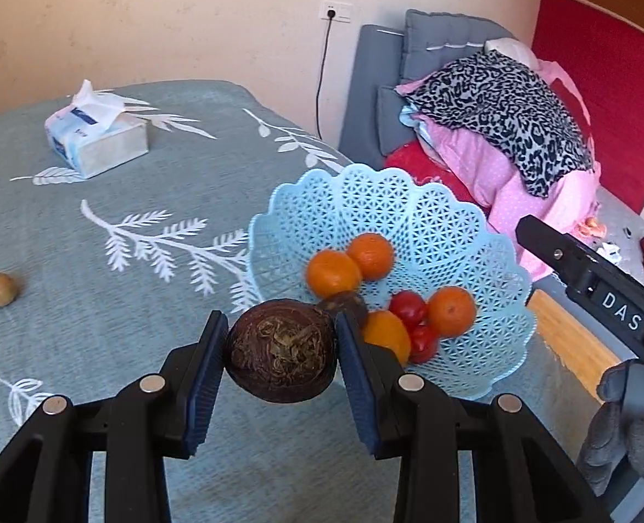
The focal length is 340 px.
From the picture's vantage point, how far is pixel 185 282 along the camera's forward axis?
0.786 feet

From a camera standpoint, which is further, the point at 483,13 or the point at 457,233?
the point at 483,13

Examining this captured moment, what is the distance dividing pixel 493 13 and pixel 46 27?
2.763 metres

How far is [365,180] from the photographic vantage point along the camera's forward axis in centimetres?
29.7

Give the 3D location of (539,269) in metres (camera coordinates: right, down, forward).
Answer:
(0.766, 0.043, 1.010)

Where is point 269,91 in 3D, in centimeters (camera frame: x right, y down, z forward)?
(-20.4, -70.3, 126.2)

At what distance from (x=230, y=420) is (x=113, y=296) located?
125 mm

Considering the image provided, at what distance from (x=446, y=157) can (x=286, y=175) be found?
3.712 feet

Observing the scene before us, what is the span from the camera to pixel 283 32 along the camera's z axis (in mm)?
1110

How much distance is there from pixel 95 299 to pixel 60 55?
1.017 m

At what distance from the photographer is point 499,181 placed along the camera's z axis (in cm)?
110.5

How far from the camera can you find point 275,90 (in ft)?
4.191

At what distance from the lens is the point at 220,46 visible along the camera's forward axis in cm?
100.3

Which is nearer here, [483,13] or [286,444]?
[286,444]

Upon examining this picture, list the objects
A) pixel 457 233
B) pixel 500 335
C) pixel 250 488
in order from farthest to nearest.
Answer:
pixel 457 233
pixel 500 335
pixel 250 488

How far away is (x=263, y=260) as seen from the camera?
0.216 metres

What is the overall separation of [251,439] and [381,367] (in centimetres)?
12.2

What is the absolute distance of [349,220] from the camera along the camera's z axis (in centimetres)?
29.8

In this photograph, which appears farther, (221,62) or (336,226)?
(221,62)

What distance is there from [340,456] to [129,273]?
19.9 centimetres

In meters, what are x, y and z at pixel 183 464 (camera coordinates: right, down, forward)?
(-0.070, 0.111, 0.148)

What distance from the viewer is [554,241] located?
0.148m

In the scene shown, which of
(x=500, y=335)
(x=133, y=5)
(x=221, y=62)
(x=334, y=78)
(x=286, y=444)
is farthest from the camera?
(x=334, y=78)
